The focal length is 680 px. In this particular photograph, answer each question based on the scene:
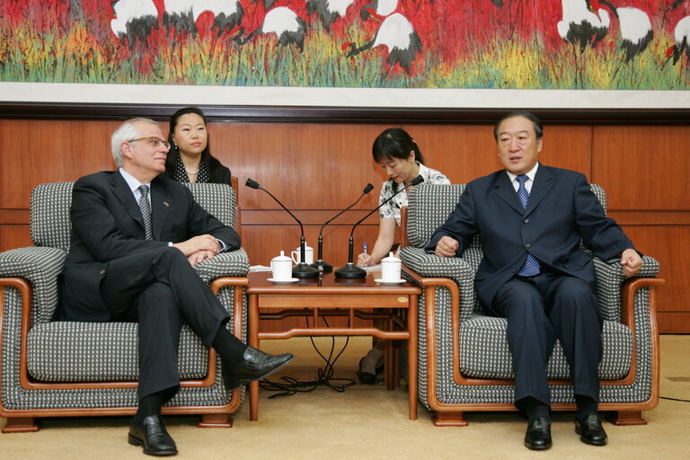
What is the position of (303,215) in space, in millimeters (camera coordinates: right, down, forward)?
(-263, -93, 4297)

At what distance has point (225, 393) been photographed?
2.40 meters

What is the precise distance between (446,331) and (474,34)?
8.10ft

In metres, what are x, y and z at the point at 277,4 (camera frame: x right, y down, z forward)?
(-0.41, -1.38, 4.17)

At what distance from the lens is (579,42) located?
4.31 m

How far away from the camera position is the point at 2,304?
2.31 meters

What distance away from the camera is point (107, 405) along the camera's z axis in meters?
2.34

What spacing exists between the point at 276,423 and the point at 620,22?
3.38m

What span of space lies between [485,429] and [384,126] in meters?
2.35

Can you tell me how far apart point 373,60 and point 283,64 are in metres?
0.56

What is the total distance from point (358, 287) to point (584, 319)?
79cm

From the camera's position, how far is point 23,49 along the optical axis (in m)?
4.07

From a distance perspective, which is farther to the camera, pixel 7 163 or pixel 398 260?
pixel 7 163

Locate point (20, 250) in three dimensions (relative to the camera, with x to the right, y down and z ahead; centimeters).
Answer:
(-119, 7, 251)

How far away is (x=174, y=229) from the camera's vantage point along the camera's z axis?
8.89 ft

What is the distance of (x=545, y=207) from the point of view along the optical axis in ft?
8.72

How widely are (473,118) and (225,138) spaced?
1545 mm

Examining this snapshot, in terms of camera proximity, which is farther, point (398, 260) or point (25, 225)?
point (25, 225)

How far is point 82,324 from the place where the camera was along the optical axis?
7.68 feet

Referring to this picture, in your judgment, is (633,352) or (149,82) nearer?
(633,352)

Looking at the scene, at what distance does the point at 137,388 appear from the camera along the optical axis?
7.68 feet
